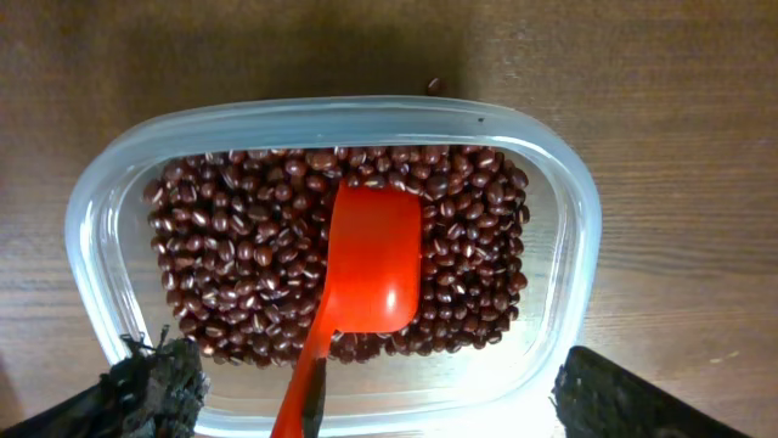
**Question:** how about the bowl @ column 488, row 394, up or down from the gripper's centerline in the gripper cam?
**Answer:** Down

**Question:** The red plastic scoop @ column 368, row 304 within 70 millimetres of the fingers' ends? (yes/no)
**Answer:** Yes

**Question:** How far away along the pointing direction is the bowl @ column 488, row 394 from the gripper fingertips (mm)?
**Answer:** 39 millimetres

